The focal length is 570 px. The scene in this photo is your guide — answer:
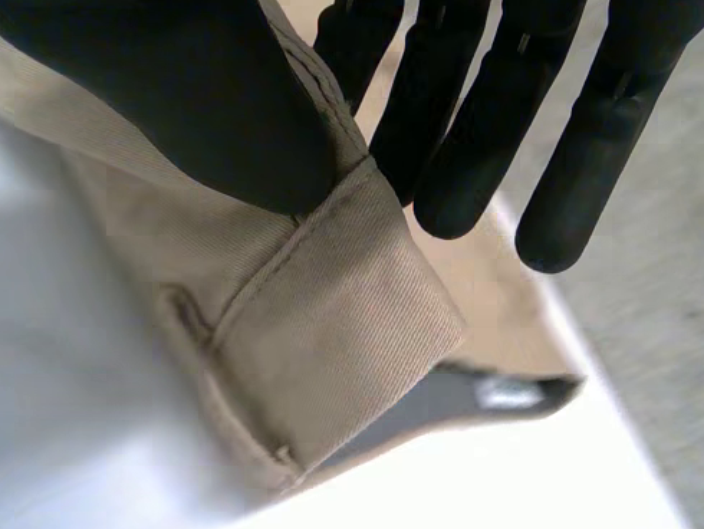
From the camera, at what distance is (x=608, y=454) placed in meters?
0.46

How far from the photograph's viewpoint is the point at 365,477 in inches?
8.47

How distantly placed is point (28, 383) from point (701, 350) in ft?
1.87

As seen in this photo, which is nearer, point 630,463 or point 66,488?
point 66,488

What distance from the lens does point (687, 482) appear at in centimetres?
55.6

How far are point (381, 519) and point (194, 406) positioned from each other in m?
0.09

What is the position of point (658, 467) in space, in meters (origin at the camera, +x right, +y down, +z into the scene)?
(0.314, 0.208, 0.566)

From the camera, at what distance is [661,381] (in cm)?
55.1

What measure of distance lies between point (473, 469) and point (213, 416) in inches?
6.25

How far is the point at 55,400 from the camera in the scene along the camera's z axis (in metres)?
0.14

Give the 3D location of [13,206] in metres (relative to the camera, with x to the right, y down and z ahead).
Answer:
(-0.092, -0.016, 0.157)

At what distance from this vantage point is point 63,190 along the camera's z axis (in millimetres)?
172

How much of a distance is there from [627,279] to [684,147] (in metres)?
0.14

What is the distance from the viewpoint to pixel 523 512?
11.64 inches

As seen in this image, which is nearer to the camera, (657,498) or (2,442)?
(2,442)

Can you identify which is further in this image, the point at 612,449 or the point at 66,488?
the point at 612,449

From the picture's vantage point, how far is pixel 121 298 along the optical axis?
0.556ft

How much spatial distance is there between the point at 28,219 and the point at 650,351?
560mm

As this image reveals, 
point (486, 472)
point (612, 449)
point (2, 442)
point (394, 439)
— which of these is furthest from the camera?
point (612, 449)

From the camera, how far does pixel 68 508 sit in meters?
0.13

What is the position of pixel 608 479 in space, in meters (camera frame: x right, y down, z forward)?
(0.198, 0.166, 0.428)

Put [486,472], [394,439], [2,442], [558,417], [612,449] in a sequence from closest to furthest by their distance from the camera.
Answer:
[2,442]
[394,439]
[486,472]
[558,417]
[612,449]

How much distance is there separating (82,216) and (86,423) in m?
0.06
